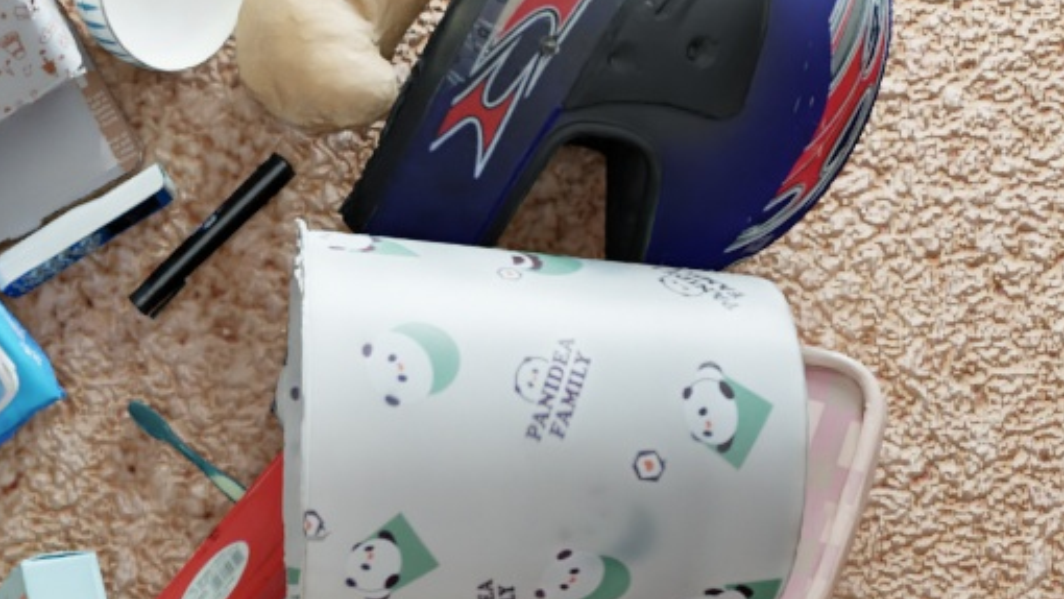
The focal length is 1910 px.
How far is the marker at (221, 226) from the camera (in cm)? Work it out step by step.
Edges: (287, 159), (137, 310)
True size parallel to the image plane ≈ 13.3 cm
Size in the image = sqrt((287 - 137)^2 + (310 - 159)^2) = 213 px
Distance from the camera = focal length * true size / size in the image = 1910 * 13.3 / 213 = 119.3 cm
